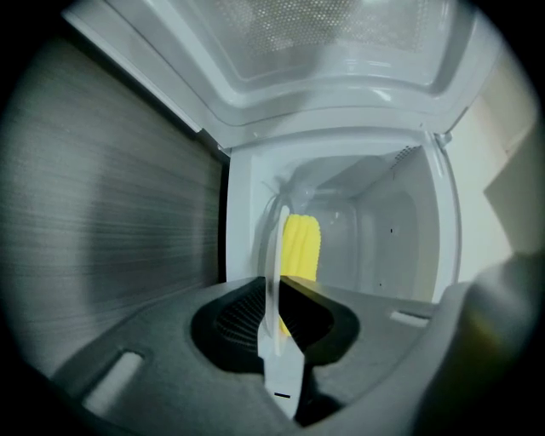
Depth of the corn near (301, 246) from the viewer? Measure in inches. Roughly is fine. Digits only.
5

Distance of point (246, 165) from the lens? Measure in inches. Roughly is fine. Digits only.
5

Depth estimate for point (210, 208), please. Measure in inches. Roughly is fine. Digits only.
5

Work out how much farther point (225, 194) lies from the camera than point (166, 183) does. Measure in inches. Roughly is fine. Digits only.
3

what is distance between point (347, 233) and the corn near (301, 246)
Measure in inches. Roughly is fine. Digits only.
10

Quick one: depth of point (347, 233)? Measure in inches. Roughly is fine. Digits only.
12

